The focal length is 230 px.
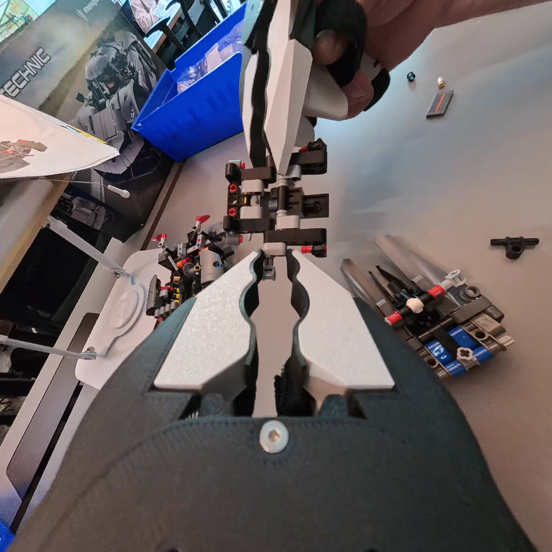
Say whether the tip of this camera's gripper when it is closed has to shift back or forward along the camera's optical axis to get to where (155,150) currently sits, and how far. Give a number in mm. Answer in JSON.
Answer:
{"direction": "forward", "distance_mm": 357}

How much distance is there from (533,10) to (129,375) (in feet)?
1.507

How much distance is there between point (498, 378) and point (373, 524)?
15.8cm

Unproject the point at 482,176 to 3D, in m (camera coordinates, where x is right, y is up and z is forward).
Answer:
(0.173, 0.084, 0.194)

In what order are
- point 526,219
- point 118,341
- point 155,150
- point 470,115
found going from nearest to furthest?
point 526,219 < point 470,115 < point 118,341 < point 155,150

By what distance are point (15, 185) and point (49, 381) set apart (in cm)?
34.8

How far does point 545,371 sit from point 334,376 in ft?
0.513

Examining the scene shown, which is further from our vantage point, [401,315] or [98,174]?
[98,174]

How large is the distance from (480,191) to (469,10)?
0.415 ft

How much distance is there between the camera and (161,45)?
5.931ft

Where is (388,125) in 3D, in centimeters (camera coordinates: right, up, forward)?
(13.1, 17.5, 26.9)

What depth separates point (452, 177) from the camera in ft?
0.679

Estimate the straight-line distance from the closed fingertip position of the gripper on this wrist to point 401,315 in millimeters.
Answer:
95

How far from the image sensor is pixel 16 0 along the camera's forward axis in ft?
6.894

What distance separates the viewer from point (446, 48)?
10.79 inches

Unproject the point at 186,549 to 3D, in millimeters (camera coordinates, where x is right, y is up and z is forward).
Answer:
(-14, -43, 36)

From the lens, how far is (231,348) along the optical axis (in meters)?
0.073

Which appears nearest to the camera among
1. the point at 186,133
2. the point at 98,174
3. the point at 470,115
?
the point at 470,115

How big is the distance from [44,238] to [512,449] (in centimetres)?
124.6

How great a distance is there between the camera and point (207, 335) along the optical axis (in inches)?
3.05

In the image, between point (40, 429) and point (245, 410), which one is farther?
point (40, 429)

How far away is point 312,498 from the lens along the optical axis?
0.041m

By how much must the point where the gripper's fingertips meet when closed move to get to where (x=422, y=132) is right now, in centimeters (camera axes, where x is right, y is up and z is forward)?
(15.3, 13.4, 9.0)

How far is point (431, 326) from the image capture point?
15.8 centimetres

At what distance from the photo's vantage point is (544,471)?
0.389 feet

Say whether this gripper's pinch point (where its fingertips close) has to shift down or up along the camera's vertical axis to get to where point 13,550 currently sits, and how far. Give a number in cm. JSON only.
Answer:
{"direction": "down", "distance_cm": 6.2}

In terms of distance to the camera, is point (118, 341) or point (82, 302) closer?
point (118, 341)
